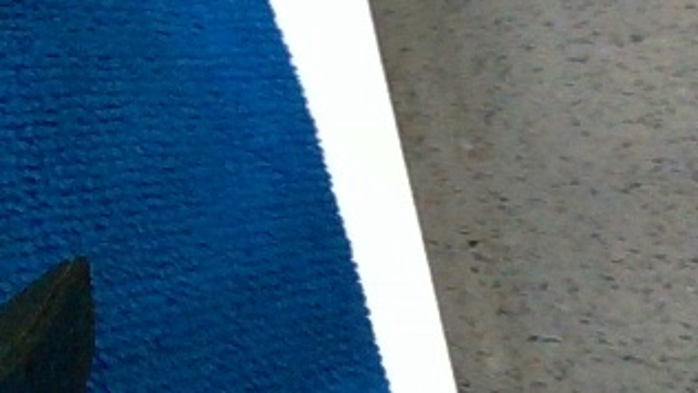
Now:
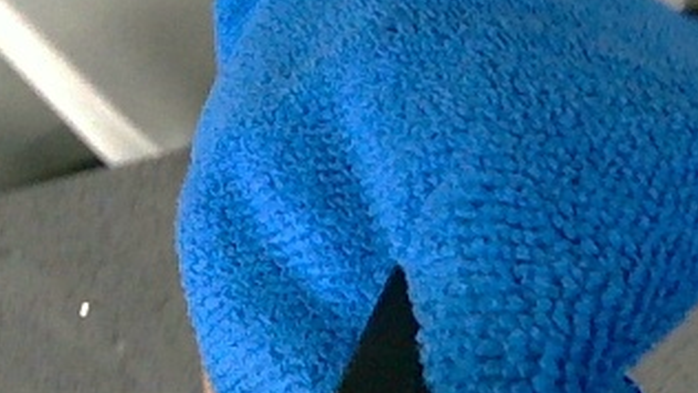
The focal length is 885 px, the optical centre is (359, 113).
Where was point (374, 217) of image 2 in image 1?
moved
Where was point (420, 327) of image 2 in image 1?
on the gripper
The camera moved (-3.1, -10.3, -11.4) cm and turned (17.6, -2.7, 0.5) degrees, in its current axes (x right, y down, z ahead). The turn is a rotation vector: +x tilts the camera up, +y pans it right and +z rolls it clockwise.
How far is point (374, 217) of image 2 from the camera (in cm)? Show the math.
In image 1: it moved, so can't triangulate
Depth by eye ≈ 10.7 cm
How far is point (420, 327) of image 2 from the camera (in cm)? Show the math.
In image 1: it moves with the camera, so can't triangulate
Depth by eye ≈ 8.0 cm
